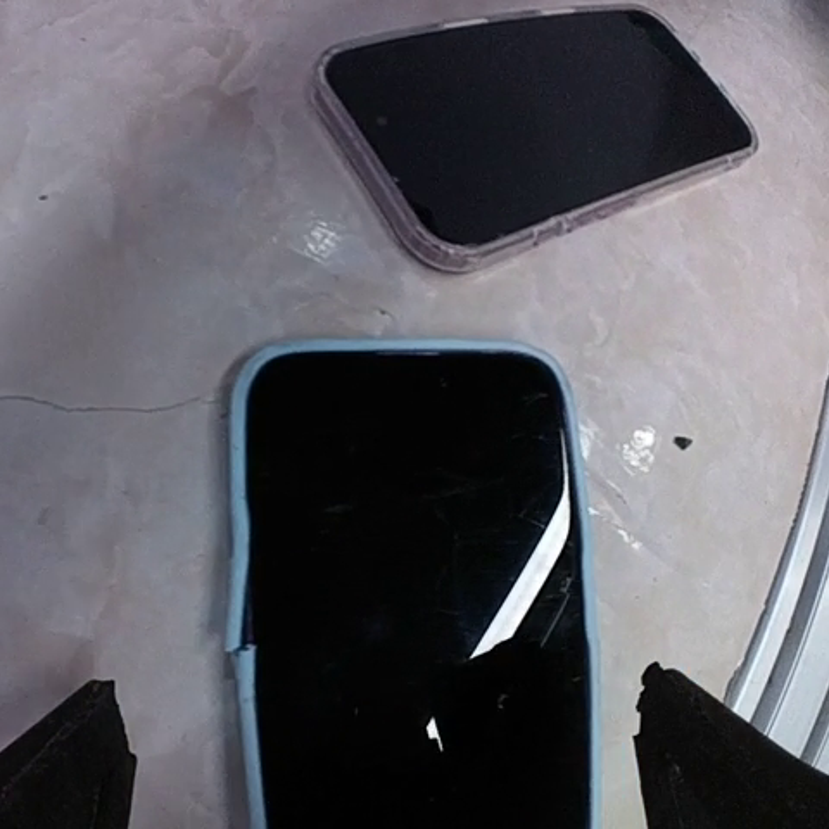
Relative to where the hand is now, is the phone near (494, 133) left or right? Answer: Right.
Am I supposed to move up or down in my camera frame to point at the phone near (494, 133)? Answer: Up.
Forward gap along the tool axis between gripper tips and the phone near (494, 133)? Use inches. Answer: 4.3 inches.
